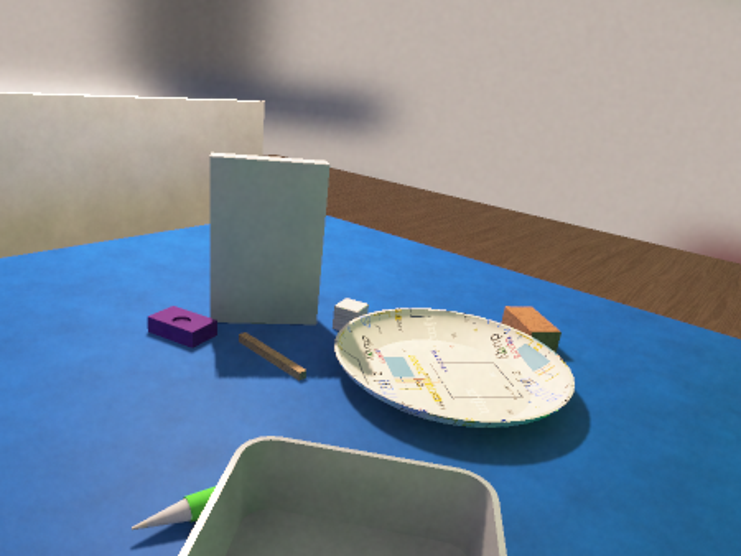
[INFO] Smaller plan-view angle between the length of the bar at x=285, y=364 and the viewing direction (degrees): 49
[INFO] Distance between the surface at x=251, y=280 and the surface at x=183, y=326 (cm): 9.6
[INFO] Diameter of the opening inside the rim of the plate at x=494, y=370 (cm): 23.9
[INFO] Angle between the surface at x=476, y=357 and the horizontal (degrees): 1
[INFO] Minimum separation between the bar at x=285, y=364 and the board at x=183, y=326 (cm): 2.8
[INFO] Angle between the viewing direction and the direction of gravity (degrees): 71
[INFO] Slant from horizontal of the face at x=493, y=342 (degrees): 32
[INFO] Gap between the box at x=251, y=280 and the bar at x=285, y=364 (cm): 4.3
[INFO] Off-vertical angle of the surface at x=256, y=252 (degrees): 0
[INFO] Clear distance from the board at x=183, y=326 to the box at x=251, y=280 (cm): 2.1
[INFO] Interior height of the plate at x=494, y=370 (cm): 2.6
